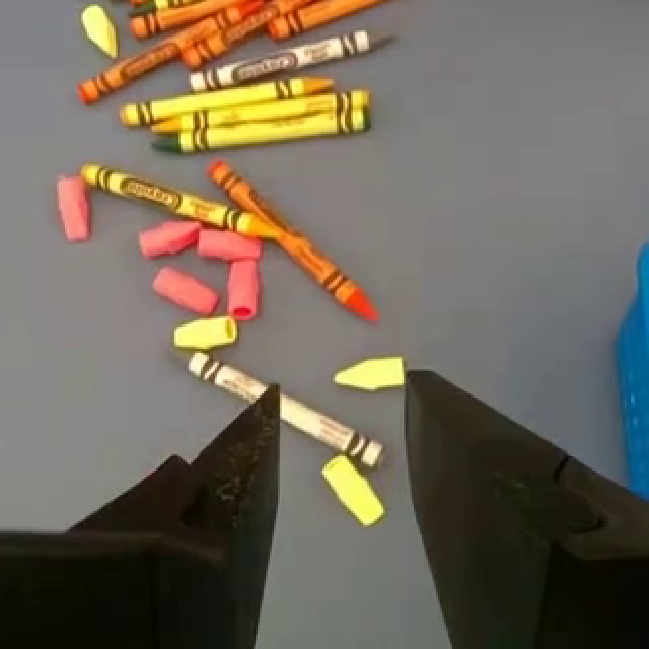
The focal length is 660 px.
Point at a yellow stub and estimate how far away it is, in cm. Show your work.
Location: (351, 487)
Edges: (328, 462), (378, 518)
Apparent size = √((378 - 328)² + (518 - 462)²) = 75 px
Physical size ≈ 2.5 cm
Depth = focal length · physical size / apparent size = 660 · 2.5 / 75 = 22.0 cm
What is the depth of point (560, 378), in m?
0.236
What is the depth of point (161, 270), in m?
0.267
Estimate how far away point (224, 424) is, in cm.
24.7
